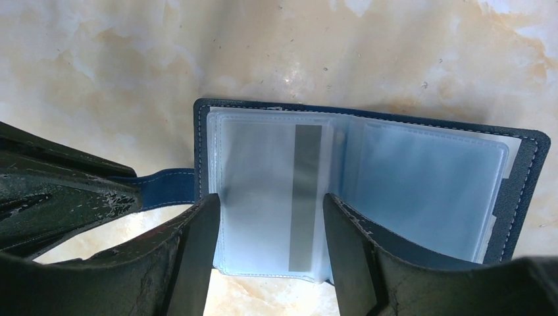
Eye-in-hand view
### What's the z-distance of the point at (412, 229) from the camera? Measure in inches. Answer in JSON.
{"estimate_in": 5.1}

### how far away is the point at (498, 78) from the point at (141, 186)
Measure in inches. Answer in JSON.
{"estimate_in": 6.7}

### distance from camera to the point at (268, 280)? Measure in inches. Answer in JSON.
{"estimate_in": 7.2}

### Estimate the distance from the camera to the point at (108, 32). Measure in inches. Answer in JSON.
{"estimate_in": 5.9}

